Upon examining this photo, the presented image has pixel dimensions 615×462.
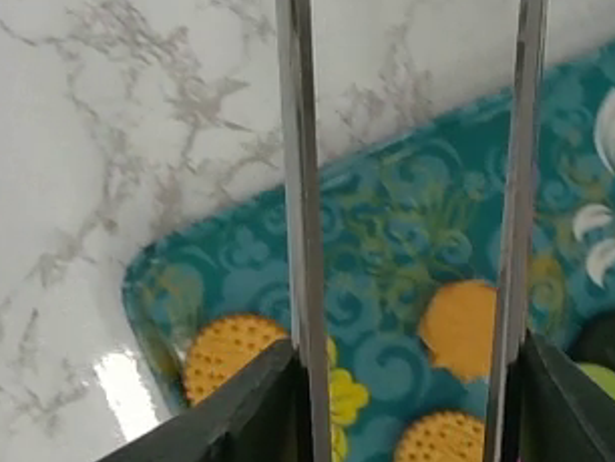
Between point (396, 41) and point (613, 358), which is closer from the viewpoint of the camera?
point (613, 358)

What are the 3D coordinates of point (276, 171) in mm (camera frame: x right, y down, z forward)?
(-13, -26, 351)

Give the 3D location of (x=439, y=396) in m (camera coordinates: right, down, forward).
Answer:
(0.058, 0.073, 0.342)

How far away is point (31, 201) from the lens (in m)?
0.34

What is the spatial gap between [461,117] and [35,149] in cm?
18.2

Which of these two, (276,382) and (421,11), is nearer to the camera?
(276,382)

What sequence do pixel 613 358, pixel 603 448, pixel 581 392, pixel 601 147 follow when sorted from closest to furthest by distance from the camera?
1. pixel 603 448
2. pixel 581 392
3. pixel 613 358
4. pixel 601 147

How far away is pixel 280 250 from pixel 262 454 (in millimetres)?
240

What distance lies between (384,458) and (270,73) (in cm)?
17.6

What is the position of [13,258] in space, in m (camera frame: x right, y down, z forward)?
(-0.120, 0.012, 0.343)

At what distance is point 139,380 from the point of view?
0.34 m

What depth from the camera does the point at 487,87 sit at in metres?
0.36

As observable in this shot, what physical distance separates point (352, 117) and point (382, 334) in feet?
0.32

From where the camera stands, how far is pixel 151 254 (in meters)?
0.33

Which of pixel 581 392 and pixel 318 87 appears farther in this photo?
pixel 318 87

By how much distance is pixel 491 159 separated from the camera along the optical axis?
1.152 feet

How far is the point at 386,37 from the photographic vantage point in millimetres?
357

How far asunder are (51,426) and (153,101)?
0.14 m

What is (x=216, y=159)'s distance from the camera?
350 millimetres

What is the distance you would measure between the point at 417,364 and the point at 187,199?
122 mm

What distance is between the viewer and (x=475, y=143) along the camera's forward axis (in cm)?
35.2

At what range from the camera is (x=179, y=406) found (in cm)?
32.7

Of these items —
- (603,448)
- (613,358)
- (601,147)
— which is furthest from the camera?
(601,147)
